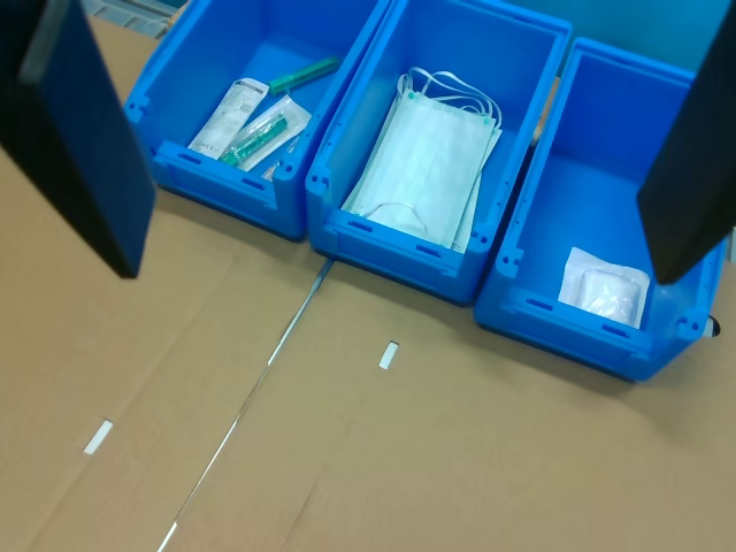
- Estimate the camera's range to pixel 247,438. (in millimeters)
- 525 mm
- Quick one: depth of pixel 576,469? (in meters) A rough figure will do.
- 0.54 m
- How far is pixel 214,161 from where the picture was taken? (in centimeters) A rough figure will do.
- 59 cm
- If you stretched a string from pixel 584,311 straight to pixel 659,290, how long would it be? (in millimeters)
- 89 mm
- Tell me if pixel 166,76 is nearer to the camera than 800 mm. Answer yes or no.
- Yes
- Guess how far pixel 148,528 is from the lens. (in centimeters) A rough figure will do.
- 48 cm
